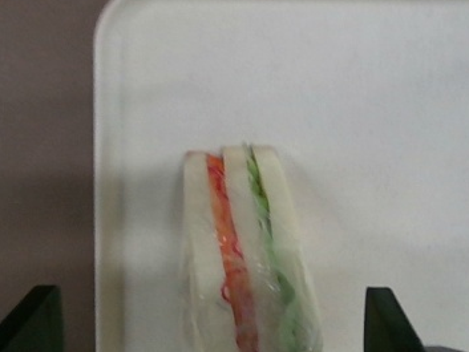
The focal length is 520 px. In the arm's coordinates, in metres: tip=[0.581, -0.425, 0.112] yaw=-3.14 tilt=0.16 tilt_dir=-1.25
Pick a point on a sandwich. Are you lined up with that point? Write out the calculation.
Sandwich: at (250, 312)
Where the gripper would land: (228, 265)
Error right in the image ≈ 0.009 m
Error up in the image ≈ -0.015 m
Image right, in the arm's axes = (cos(yaw), sin(yaw)) = (cos(-3.14), sin(-3.14)) = (-1.000, -0.002)
Image up, in the arm's axes = (-sin(yaw), cos(yaw)) = (0.002, -1.000)
Move = error right × image right + error up × image up = 0.009 × (-1.000, -0.002) + (-0.015) × (0.002, -1.000) = (-0.009, 0.015) m
Target = tip + move = (0.581, -0.425) + (-0.009, 0.015) = (0.572, -0.410) m
Distance to move = √((-0.009)² + 0.015²) = 0.017 m
Lined up (within 0.02 m)? 0.017 < 0.02, so yes
